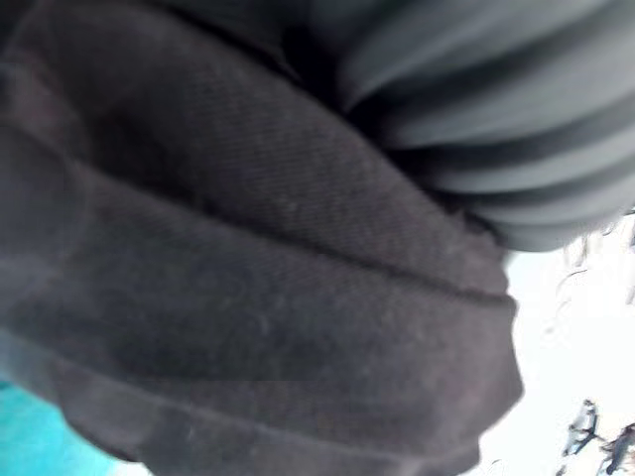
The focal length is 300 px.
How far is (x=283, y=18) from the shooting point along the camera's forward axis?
0.053 metres

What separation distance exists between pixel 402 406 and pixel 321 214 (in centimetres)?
4.4

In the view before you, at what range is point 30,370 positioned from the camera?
6.8 cm

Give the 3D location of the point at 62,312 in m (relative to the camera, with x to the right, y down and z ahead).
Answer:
(-0.054, 0.013, 0.061)

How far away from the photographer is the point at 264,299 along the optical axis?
0.188 feet

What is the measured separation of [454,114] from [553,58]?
14mm

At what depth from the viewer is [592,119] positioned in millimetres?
49

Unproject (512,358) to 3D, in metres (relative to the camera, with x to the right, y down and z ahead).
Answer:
(0.044, 0.026, 0.071)

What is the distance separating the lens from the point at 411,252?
0.187 ft

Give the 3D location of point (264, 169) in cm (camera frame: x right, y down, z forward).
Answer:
(-1.1, -1.4, 5.4)

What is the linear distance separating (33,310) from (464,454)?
0.338 ft

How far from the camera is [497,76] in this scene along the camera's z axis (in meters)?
0.047

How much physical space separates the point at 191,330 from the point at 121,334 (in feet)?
0.049

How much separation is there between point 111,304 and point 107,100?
3.9cm

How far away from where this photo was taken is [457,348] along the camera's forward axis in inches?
2.42

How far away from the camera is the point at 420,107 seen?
5.4 cm

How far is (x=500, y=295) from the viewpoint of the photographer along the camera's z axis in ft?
0.213
